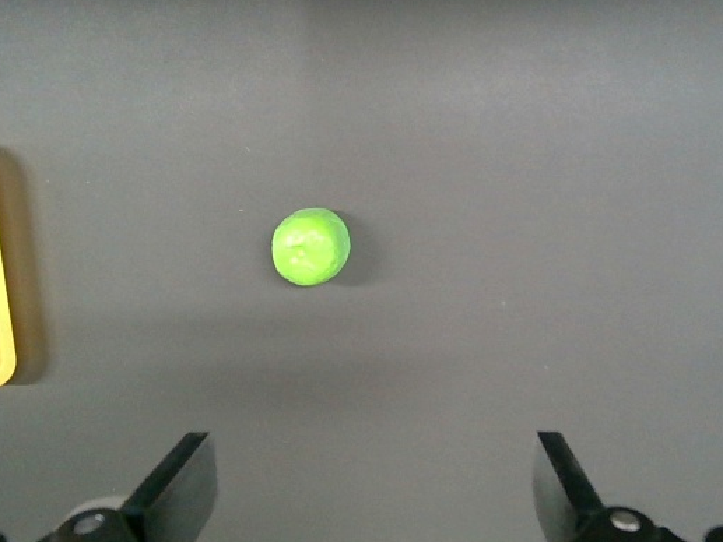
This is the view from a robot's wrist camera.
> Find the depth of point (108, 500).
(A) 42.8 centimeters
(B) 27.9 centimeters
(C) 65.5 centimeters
(C)
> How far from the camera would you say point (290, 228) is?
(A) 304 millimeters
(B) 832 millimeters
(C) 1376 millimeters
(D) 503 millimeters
(D)
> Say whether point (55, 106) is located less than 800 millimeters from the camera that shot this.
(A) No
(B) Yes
(B)
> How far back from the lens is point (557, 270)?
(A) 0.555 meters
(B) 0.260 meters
(A)
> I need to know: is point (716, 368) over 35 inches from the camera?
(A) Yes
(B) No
(B)
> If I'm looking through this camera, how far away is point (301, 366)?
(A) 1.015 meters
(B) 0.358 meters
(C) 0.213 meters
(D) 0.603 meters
(D)
